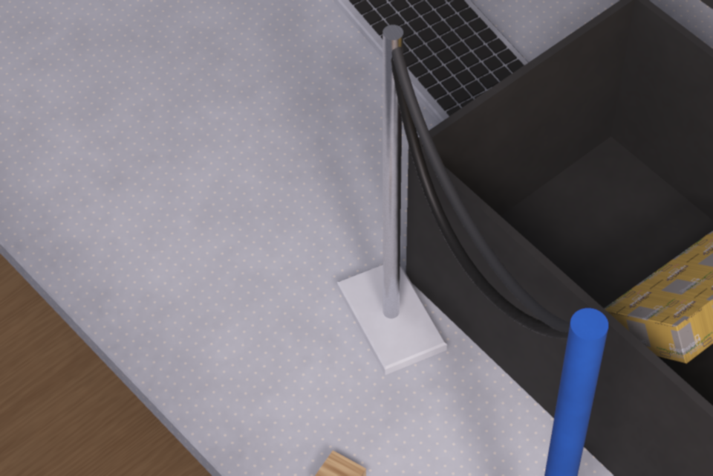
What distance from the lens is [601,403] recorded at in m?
1.513

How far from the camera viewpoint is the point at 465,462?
1.588 m

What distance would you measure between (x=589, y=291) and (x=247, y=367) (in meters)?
0.358

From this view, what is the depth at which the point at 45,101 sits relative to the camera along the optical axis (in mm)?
1858

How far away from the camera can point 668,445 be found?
1.454m

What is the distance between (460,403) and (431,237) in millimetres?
166

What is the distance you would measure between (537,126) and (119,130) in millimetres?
473

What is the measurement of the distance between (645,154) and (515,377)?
0.311 meters

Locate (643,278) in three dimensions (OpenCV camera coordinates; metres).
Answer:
(0.296, 0.042, 1.705)

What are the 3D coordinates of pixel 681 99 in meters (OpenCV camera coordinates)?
(0.328, -0.140, 1.671)

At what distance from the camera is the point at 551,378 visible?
1.570 metres

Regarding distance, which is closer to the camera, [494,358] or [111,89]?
[494,358]

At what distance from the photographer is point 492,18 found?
1.922 meters

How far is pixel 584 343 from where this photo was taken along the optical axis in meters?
1.151

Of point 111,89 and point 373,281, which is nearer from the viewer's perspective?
point 373,281

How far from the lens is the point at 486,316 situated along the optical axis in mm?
1608

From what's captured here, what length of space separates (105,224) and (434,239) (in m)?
0.376

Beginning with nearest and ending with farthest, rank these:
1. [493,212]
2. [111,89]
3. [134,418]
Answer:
[493,212], [111,89], [134,418]

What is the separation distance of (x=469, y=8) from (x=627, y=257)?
1.225ft

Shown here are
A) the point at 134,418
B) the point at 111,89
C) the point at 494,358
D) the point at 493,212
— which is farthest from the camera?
the point at 134,418

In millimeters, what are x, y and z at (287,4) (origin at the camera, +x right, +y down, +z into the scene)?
(-81, -273, 1939)

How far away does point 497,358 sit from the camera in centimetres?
164.4

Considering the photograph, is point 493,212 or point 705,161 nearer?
point 493,212
